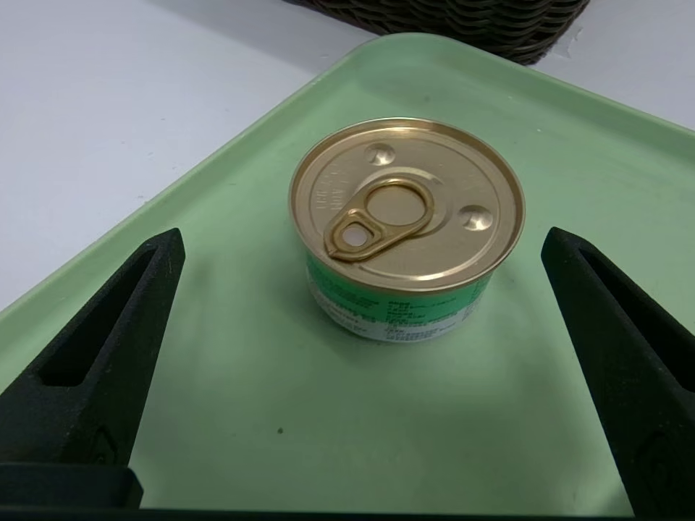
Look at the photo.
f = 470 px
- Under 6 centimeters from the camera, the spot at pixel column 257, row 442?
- No
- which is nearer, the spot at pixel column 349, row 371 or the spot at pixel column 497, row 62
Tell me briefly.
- The spot at pixel column 349, row 371, I think.
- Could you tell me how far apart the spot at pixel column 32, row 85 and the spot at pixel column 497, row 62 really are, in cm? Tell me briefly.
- Straight line: 22.7 centimeters.
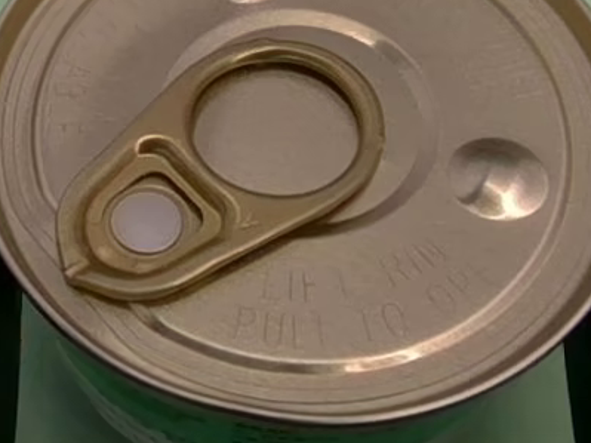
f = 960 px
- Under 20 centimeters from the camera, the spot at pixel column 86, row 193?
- Yes
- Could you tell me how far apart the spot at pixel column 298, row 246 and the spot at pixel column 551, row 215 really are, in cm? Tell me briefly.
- Straight line: 2.4 centimeters.
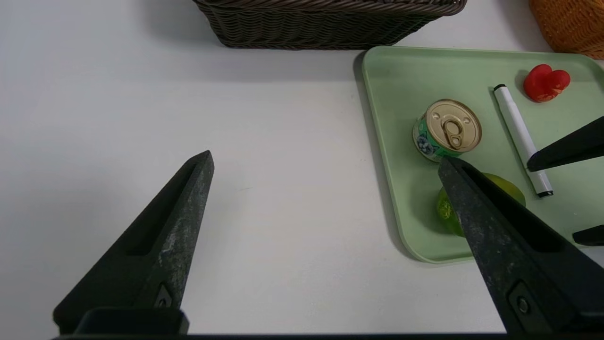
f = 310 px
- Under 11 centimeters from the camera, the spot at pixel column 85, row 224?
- No
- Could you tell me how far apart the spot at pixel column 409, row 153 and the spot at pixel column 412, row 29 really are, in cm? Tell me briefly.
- Straight line: 14.7 centimeters.
